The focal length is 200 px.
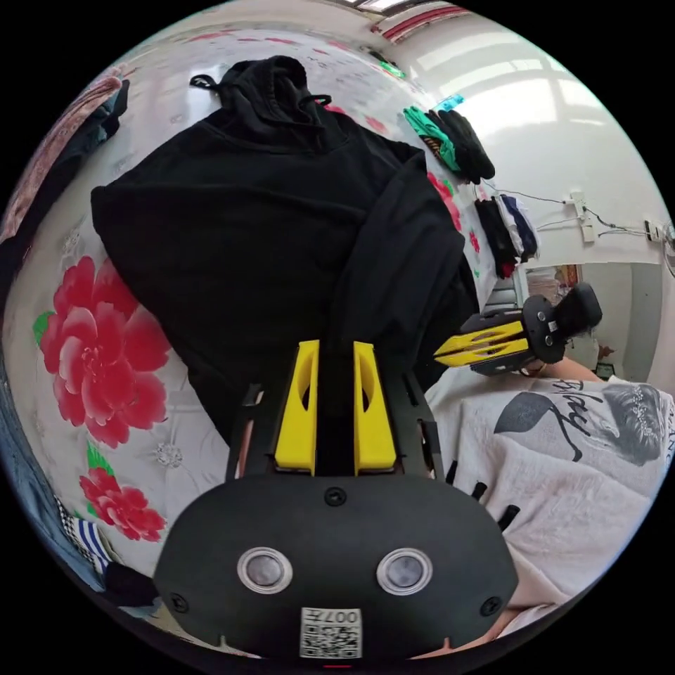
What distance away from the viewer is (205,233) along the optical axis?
130mm

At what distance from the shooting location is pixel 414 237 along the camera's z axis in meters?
0.257

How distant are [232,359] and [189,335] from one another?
0.133ft

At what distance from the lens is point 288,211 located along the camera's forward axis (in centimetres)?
16.3

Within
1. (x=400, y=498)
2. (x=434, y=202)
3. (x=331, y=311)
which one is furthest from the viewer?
(x=434, y=202)

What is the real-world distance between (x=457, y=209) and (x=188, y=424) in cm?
77.3

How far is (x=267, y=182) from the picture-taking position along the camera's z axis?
5.71 inches

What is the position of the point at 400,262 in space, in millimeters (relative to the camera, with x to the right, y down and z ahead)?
(76, -105, 235)

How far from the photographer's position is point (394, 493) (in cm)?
4.6

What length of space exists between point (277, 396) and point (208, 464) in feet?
0.534

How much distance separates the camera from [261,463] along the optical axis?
0.057 m

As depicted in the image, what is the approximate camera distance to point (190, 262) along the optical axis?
125mm

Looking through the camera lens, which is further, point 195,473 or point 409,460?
point 195,473

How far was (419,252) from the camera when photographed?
0.261 meters

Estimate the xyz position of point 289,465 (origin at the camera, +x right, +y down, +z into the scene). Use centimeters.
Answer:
(-1.8, 4.2, 6.0)

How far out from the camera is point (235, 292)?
14.9 centimetres

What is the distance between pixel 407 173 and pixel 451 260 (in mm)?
182

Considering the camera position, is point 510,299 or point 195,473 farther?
point 510,299

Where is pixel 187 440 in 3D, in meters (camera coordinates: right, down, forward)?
(-0.150, 0.094, 0.144)

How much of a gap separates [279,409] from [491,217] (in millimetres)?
914

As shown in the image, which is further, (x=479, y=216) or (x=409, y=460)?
(x=479, y=216)

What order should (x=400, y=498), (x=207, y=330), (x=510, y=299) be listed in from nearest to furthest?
1. (x=400, y=498)
2. (x=207, y=330)
3. (x=510, y=299)
